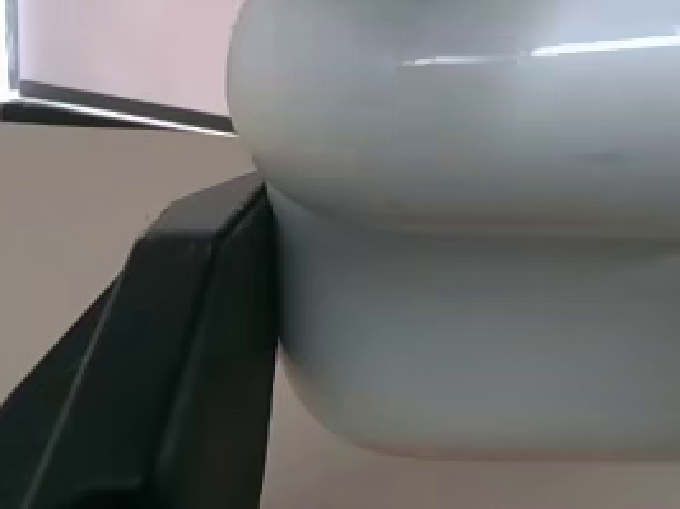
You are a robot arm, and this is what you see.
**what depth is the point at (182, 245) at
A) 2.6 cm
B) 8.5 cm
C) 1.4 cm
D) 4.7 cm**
B)

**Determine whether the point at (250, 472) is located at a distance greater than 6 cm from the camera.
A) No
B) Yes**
B)

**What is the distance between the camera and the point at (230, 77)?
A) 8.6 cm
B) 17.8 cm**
A)

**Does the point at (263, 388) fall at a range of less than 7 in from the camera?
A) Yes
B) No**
A)

